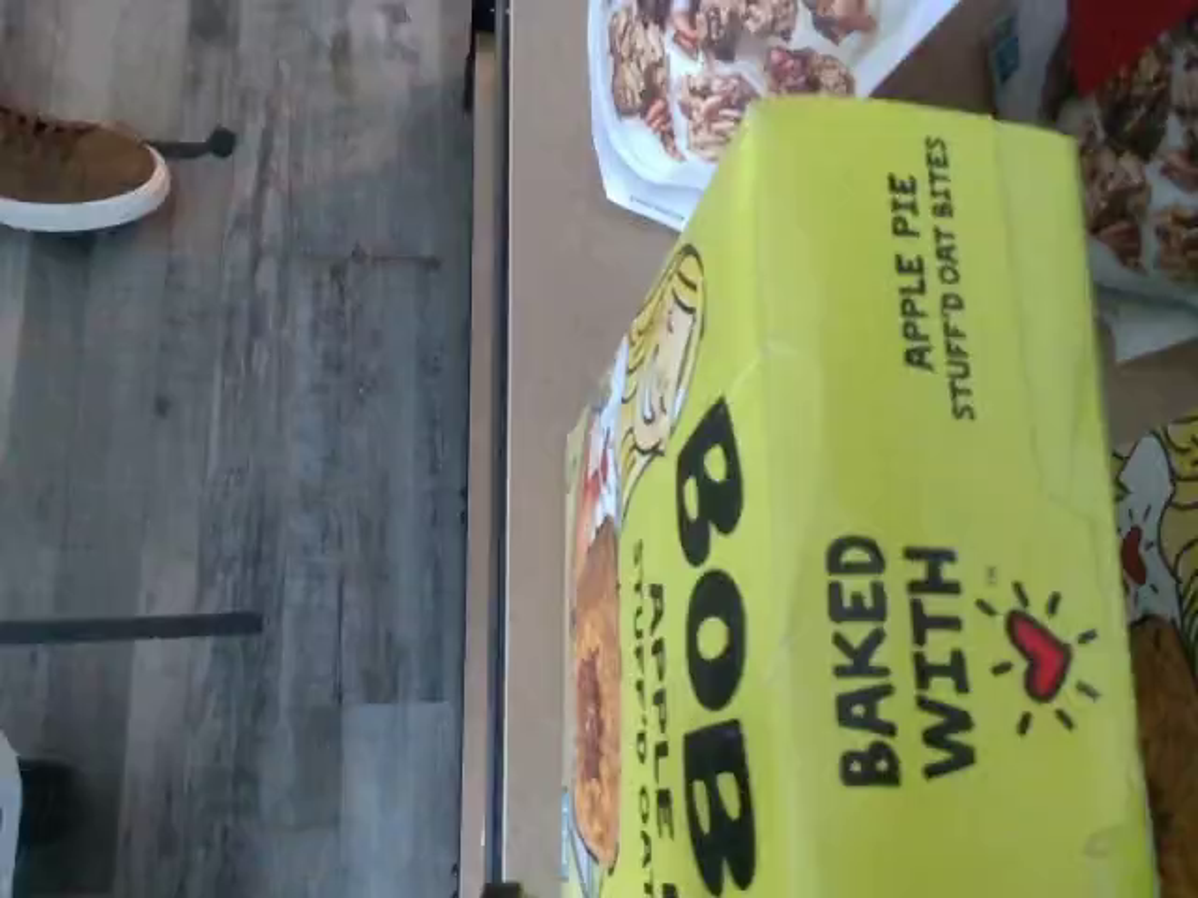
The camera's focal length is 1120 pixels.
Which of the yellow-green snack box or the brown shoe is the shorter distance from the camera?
yellow-green snack box
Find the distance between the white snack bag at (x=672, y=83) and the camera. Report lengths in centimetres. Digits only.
27.3
